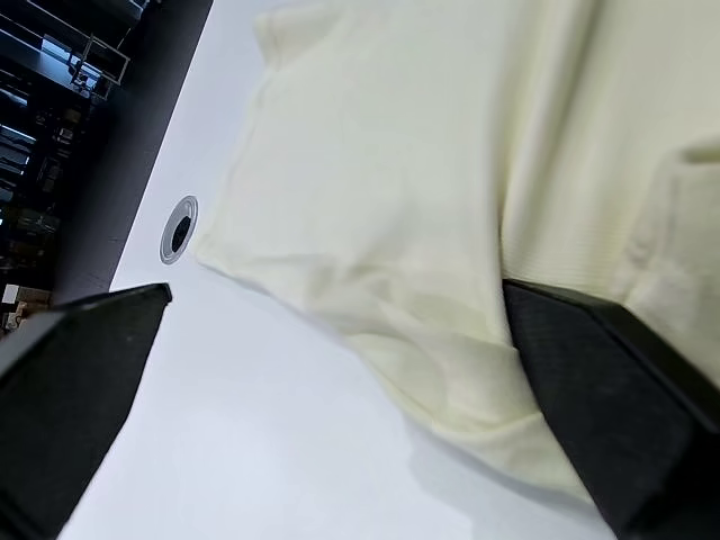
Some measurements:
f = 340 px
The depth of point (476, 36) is 5.3 inches.
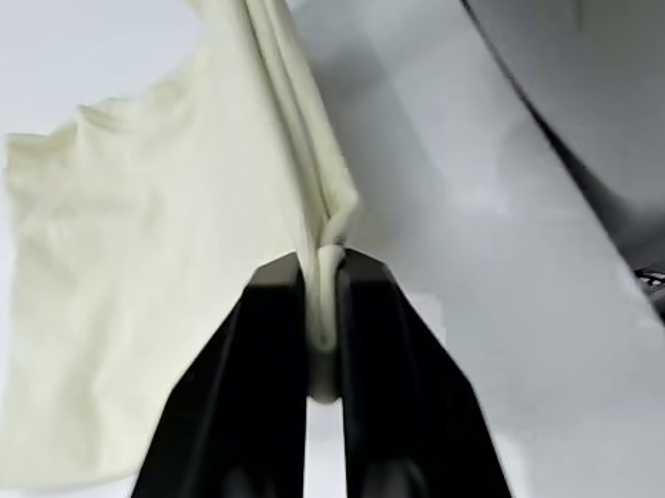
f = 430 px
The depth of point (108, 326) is 9.5 inches.
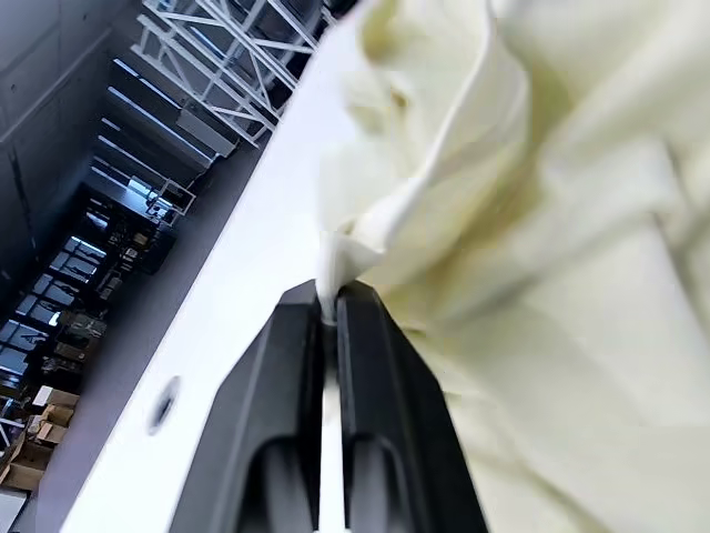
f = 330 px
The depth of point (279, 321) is 2.7 inches.
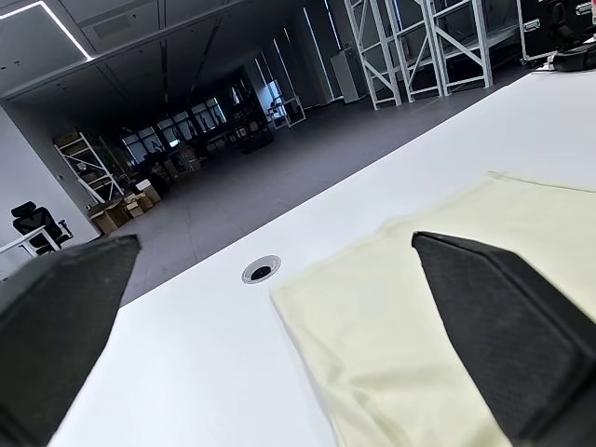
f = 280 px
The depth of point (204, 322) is 13.0 inches.
